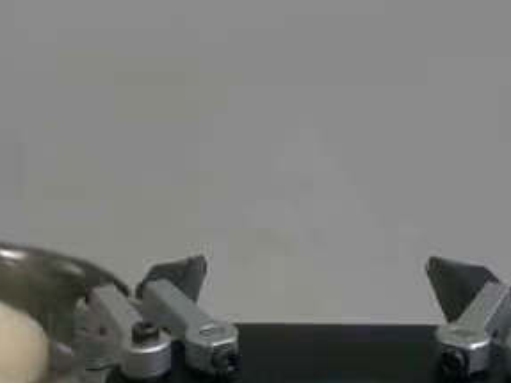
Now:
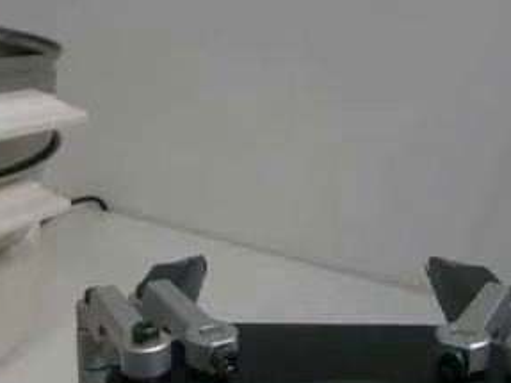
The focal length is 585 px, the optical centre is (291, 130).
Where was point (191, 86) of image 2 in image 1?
[300, 316]
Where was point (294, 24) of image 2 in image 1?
[421, 258]
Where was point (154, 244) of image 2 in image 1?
out of view
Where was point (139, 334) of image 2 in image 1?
on the gripper
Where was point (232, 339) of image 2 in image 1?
on the gripper
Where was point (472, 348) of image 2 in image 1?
on the gripper
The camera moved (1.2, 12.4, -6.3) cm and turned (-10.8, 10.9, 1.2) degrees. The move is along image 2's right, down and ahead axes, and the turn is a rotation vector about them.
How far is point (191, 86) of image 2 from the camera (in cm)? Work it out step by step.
In image 1: (300, 316)
Lens distortion: small
With the camera's turn undone = (300, 316) rotated by (10.8, -10.9, -1.2) degrees = (192, 203)
Parallax in y = 203 - 86 = 117 px
Pixels from centre = 203 - 130 = 73 px
Depth = (focal length * move down - pixels from centre * move ahead) / parallax = (585 * 12.4 - 73 * (-6.3)) / 117 = (7254 - (-459.9)) / 117 = 7713.9 / 117 = 65.9 cm
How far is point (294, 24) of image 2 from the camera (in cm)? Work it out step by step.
In image 1: (421, 258)
Lens distortion: small
With the camera's turn undone = (421, 258) rotated by (10.8, -10.9, -1.2) degrees = (307, 142)
Parallax in y = 142 - 24 = 118 px
Pixels from centre = 142 - 130 = 12 px
Depth = (focal length * move down - pixels from centre * move ahead) / parallax = (585 * 12.4 - 12 * (-6.3)) / 118 = (7254 - (-75.6)) / 118 = 7329.6 / 118 = 62.1 cm
